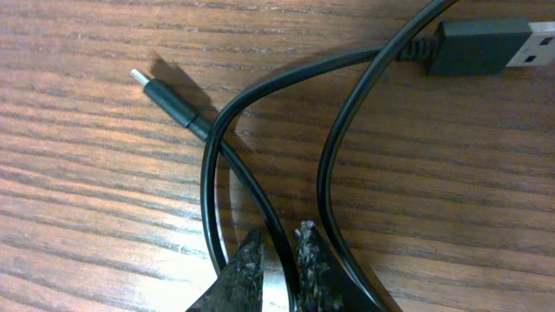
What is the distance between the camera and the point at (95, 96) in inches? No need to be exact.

4 inches

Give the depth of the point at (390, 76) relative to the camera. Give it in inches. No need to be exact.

4 inches

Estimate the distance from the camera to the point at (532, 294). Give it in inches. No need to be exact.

4 inches

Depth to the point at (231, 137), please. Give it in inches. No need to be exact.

4 inches

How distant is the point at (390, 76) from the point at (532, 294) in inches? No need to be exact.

3 inches

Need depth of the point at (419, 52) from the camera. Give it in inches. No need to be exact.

3 inches

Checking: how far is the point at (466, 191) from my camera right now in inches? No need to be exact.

4 inches

